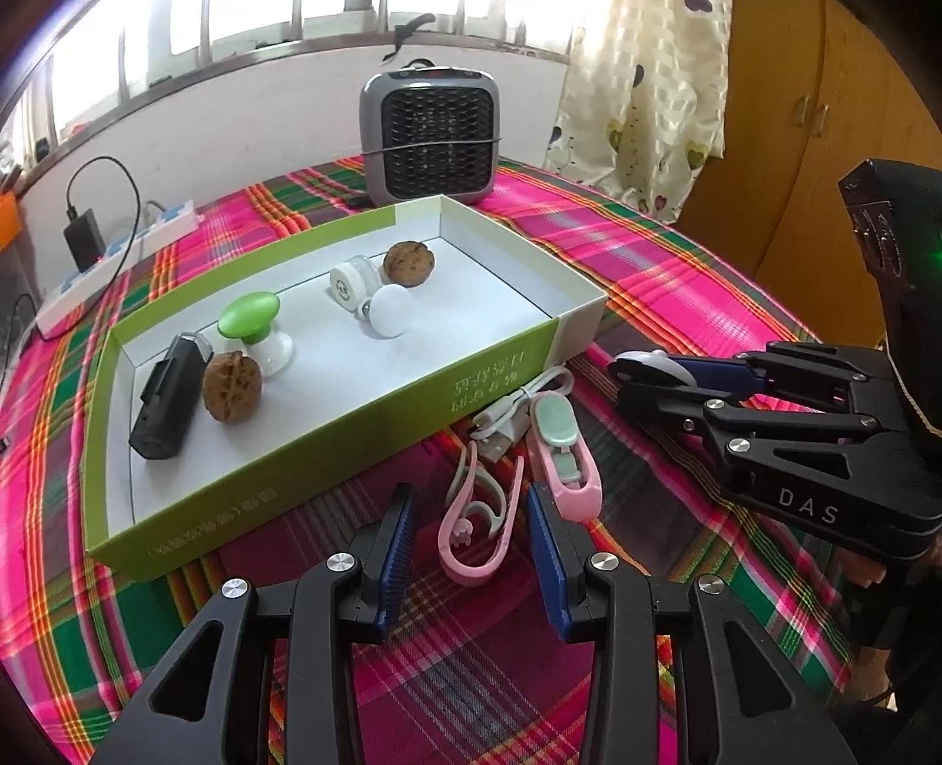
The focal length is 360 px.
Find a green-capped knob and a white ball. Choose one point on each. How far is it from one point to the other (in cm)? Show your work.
Green-capped knob: pixel (251, 321), depth ~ 13.8 cm
White ball: pixel (389, 309), depth ~ 16.5 cm
Difference in the image plane ~ 6.0 cm
Depth difference = 16.5 - 13.8 = 2.7 cm
Straight-line distance = sqrt(difference in the image plane**2 + depth difference**2) = sqrt(6.0**2 + 2.7**2) = 6.6 cm
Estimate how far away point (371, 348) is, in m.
0.172
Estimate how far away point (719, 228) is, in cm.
71.3
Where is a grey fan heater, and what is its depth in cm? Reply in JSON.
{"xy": [433, 142], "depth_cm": 23.1}
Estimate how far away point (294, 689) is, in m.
0.040
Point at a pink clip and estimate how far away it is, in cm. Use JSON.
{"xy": [477, 530], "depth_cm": 12.2}
